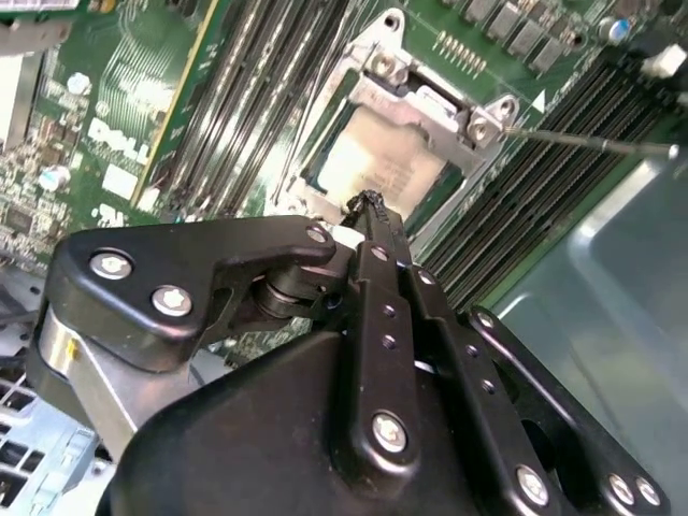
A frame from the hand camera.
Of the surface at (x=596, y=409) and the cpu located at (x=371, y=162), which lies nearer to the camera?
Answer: the surface at (x=596, y=409)
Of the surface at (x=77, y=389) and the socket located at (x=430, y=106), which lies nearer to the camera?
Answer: the surface at (x=77, y=389)
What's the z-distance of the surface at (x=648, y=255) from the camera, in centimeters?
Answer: 16.0 cm
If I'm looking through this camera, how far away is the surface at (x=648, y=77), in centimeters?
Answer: 15.1 cm
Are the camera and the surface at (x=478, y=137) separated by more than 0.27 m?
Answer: no
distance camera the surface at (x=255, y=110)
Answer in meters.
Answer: 0.170 m
